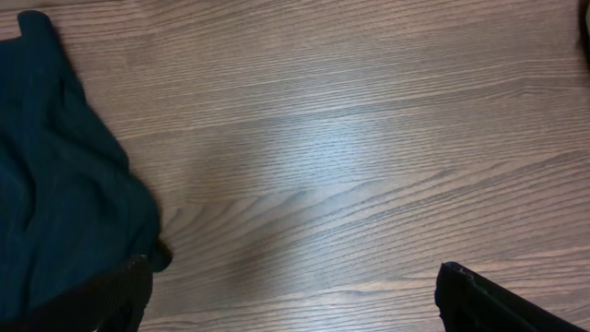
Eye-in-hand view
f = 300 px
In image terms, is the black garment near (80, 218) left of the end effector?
yes
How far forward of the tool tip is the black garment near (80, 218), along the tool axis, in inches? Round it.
7 in
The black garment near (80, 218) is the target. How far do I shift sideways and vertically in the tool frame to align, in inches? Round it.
left by 9 in; down by 4 in
